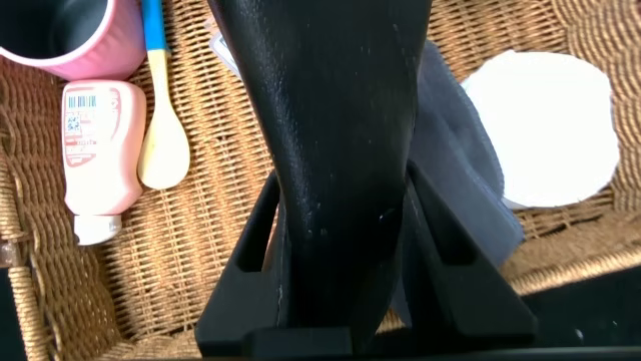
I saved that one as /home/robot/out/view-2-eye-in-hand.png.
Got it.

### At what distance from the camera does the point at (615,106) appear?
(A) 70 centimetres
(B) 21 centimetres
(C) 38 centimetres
(B)

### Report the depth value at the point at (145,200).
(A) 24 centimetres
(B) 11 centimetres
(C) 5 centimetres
(A)

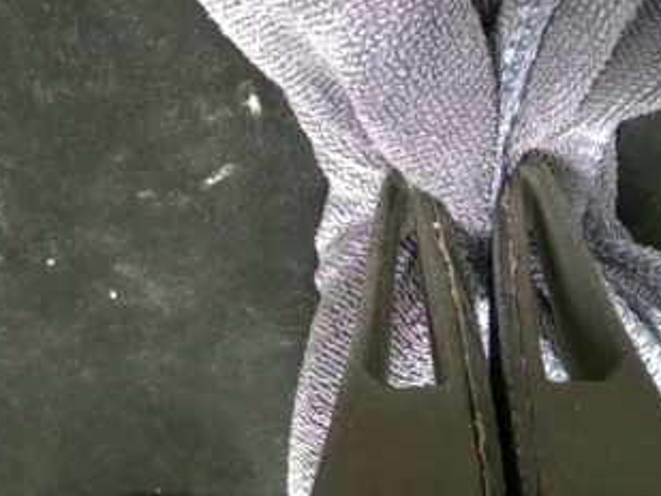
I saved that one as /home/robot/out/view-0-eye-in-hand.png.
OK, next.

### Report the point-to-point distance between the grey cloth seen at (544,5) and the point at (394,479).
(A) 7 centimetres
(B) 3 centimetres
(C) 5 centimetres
(A)

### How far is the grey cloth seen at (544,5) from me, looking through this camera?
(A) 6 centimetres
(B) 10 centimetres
(B)

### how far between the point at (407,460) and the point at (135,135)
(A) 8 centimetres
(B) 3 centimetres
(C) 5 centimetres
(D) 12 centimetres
(A)

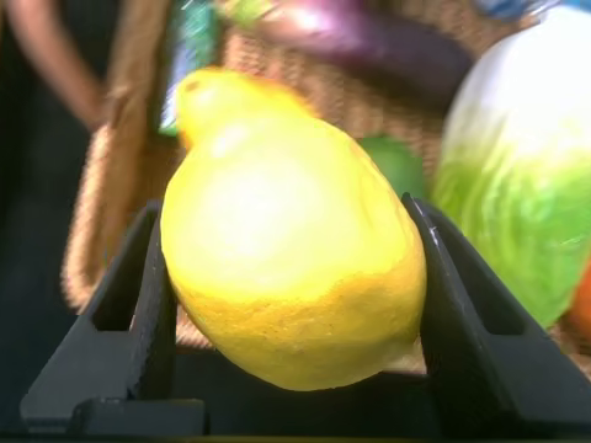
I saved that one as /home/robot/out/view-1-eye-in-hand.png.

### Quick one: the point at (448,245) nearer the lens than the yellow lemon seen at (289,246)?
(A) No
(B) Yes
(A)

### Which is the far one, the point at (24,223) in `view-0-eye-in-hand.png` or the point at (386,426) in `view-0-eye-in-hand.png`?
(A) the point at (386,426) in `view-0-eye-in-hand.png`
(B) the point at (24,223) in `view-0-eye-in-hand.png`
(B)

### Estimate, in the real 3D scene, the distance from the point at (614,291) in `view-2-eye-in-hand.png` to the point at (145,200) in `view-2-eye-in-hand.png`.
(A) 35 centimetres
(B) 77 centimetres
(A)

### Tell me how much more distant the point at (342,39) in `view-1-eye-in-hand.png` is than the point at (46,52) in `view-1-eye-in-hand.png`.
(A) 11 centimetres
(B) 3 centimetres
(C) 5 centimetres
(A)

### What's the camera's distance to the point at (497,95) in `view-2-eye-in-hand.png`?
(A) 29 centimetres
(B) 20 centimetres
(B)

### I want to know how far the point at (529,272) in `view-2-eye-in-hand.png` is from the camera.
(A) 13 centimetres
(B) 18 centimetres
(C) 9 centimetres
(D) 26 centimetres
(B)

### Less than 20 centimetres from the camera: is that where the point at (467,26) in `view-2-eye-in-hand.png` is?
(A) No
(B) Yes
(A)

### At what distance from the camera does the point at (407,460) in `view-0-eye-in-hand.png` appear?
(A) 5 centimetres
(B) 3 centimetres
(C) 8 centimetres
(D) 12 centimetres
(C)

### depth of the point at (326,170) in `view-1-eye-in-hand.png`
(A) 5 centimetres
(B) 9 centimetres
(B)

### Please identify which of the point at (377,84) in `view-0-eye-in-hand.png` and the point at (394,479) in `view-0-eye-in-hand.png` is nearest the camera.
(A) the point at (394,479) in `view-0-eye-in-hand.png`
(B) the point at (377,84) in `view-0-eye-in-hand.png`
(A)

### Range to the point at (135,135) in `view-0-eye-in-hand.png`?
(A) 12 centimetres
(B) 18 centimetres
(A)

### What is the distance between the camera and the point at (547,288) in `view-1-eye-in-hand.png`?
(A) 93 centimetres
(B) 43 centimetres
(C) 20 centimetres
(C)

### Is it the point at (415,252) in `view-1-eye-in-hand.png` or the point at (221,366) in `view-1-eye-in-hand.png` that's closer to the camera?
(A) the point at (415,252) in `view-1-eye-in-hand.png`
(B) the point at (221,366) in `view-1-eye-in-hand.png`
(A)

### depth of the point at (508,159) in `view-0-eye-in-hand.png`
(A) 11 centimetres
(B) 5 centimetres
(A)

